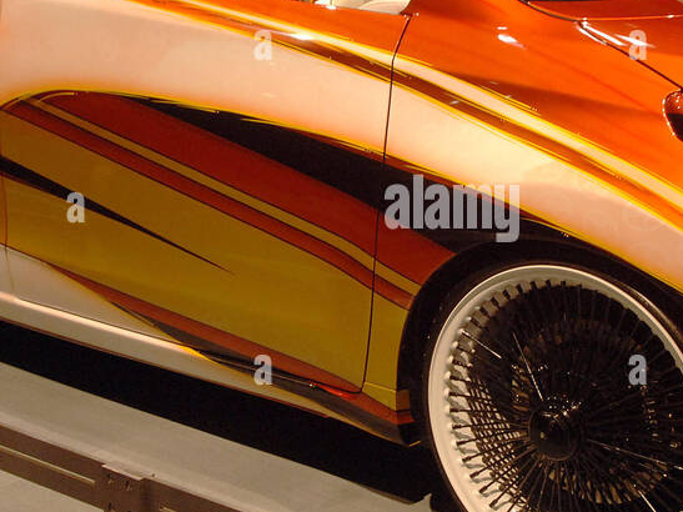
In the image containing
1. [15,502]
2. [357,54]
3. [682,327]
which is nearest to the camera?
[682,327]

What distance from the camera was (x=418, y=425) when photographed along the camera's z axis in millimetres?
2707

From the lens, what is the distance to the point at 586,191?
2278mm

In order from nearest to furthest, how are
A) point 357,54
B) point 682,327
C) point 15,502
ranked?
point 682,327 < point 357,54 < point 15,502

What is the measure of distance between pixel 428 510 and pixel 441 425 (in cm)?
37

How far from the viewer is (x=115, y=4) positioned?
3023 millimetres

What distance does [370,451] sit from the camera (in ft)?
10.6

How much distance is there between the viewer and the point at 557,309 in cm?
244

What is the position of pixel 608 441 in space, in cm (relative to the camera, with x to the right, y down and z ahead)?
(47, 33, 239)

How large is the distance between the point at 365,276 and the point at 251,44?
535mm

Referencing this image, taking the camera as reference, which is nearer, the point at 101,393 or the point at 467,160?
the point at 467,160

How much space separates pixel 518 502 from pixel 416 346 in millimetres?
357

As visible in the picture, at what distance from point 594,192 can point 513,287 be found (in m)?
0.29

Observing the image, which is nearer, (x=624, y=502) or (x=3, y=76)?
(x=624, y=502)

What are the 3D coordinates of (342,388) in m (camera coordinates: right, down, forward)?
(0.00, 0.27, 2.75)

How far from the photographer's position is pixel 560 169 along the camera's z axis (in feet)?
7.59

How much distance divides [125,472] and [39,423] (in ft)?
4.25

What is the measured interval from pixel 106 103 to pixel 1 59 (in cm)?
38

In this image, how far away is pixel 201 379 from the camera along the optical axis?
3404mm

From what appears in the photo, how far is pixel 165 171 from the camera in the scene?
115 inches

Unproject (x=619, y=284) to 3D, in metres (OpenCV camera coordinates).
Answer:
(0.47, 0.05, 2.28)

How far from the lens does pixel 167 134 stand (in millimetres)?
2891

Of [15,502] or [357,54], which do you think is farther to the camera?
[15,502]
